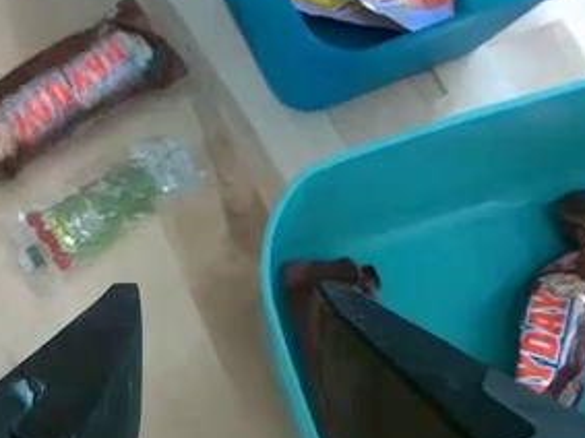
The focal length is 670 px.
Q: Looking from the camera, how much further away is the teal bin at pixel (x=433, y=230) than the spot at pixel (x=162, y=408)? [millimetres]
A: 42 millimeters
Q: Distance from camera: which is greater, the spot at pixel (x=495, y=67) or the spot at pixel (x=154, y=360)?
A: The spot at pixel (x=495, y=67)
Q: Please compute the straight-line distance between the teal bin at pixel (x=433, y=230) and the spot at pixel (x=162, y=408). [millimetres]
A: 132 millimeters
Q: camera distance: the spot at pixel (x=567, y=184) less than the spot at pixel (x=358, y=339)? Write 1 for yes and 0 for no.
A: 0
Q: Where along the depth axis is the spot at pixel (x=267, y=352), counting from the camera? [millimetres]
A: 267 millimeters
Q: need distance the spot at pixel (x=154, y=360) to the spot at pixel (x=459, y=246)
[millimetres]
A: 134 millimeters
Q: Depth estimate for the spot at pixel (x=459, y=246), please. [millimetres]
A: 295 millimeters
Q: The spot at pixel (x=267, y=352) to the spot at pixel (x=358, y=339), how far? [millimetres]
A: 179 millimeters
